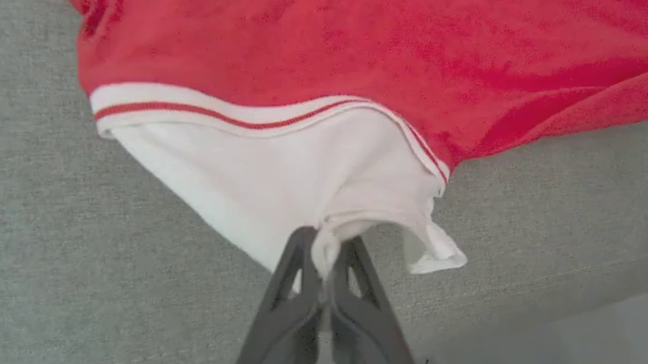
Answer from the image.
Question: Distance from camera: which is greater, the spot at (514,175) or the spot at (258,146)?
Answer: spot at (514,175)

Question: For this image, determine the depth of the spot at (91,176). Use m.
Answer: 0.190

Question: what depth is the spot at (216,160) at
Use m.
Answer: 0.179

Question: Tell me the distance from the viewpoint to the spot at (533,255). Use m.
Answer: 0.282

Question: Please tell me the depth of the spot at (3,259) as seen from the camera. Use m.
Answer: 0.175

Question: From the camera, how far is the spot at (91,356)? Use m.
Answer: 0.184

